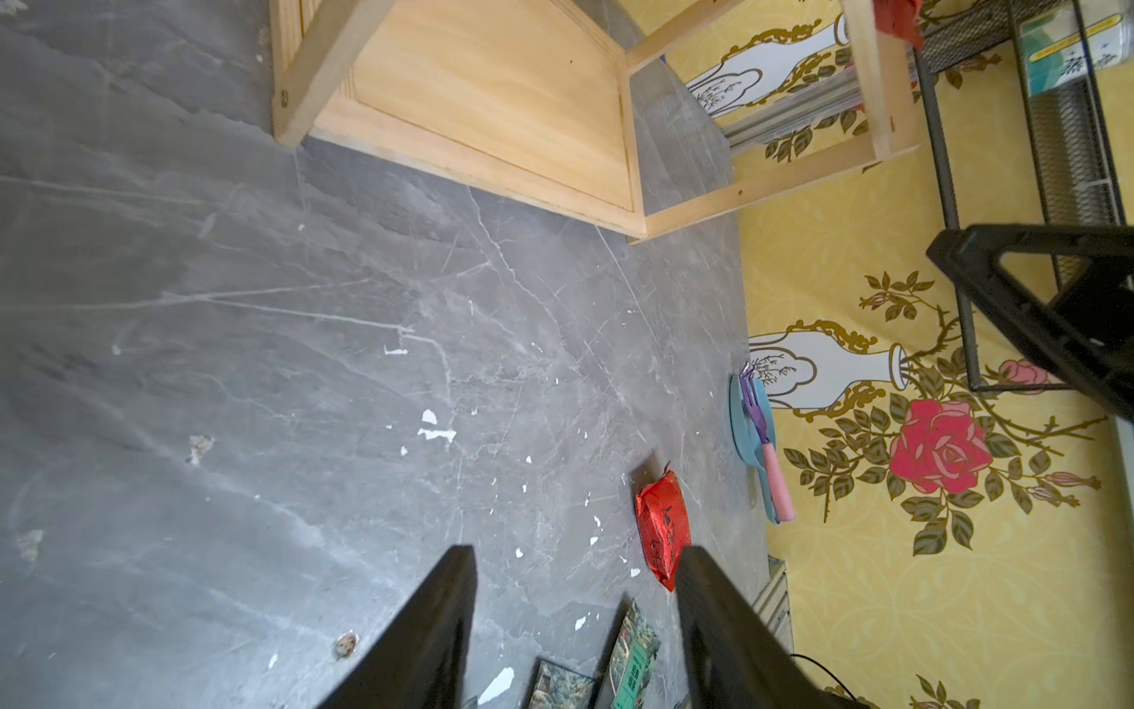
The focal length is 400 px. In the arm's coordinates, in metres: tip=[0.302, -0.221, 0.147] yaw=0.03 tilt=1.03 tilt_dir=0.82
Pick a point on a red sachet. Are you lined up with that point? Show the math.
Red sachet: at (659, 503)
Going straight down, the gripper lands at: (570, 567)
Error right in the image ~ 0.264 m
Error up in the image ~ -0.036 m, after correcting for the viewing angle (in raw pixels, the point is above the landing spot)
Image right, in the arm's axes = (cos(yaw), sin(yaw)) = (cos(0.03), sin(0.03)) = (1.000, 0.030)
Image up, in the arm's axes = (-sin(yaw), cos(yaw)) = (-0.030, 1.000)
Move = error right * image right + error up * image up = 0.264 * (1.000, 0.030) + (-0.036) * (-0.030, 1.000) = (0.265, -0.028) m
Target = tip + move = (0.302, -0.221) + (0.265, -0.028) = (0.567, -0.249) m
Length of the move = sqrt(0.265**2 + (-0.028)**2) = 0.266 m
Lined up (within 0.02 m)? 0.266 >= 0.02, so no
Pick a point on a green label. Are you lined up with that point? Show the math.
Green label: at (635, 663)
Going straight down, the gripper lands at: (570, 567)
Error right in the image ~ 0.240 m
Error up in the image ~ -0.153 m
Image right, in the arm's axes = (cos(yaw), sin(yaw)) = (cos(0.03), sin(0.03)) = (1.000, 0.030)
Image up, in the arm's axes = (-sin(yaw), cos(yaw)) = (-0.030, 1.000)
Move = error right * image right + error up * image up = 0.240 * (1.000, 0.030) + (-0.153) * (-0.030, 1.000) = (0.245, -0.146) m
Target = tip + move = (0.302, -0.221) + (0.245, -0.146) = (0.547, -0.367) m
Length of the move = sqrt(0.245**2 + (-0.146)**2) = 0.285 m
Lined up (within 0.02 m)? 0.285 >= 0.02, so no
